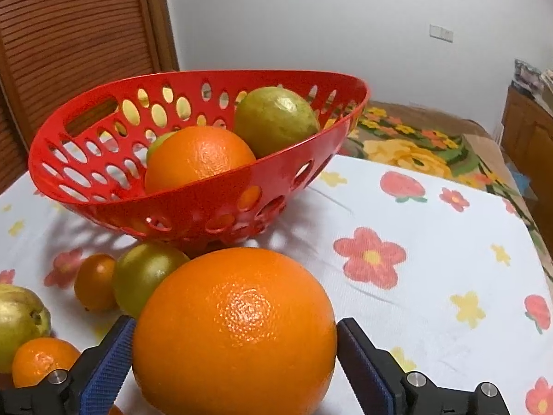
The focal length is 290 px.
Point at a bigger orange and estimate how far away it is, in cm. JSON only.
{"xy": [234, 337], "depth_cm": 8.2}
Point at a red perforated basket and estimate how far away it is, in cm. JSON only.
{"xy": [88, 152], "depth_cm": 21.5}
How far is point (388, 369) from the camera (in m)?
0.07
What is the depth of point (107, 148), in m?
0.24
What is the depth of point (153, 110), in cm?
26.6
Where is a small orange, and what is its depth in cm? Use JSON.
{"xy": [198, 152], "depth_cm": 15.4}
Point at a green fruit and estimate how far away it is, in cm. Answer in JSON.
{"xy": [273, 118], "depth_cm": 16.8}
